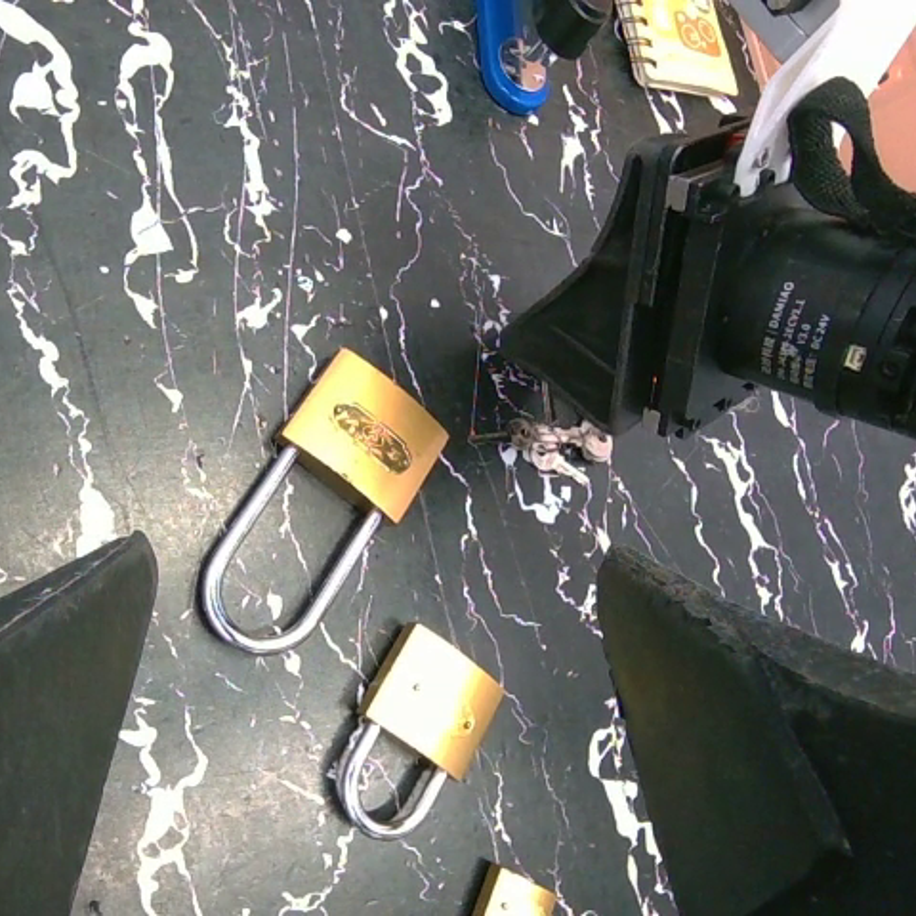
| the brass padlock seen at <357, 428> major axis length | 11.3 centimeters |
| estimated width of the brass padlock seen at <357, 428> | 4.6 centimeters |
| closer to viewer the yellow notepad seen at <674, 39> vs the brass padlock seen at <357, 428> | the brass padlock |
